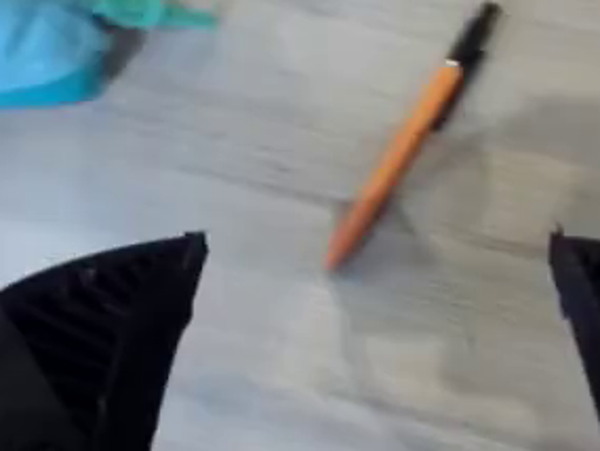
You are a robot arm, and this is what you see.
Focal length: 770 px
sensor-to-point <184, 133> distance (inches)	15.3
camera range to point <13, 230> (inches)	16.4
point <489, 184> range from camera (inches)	14.0
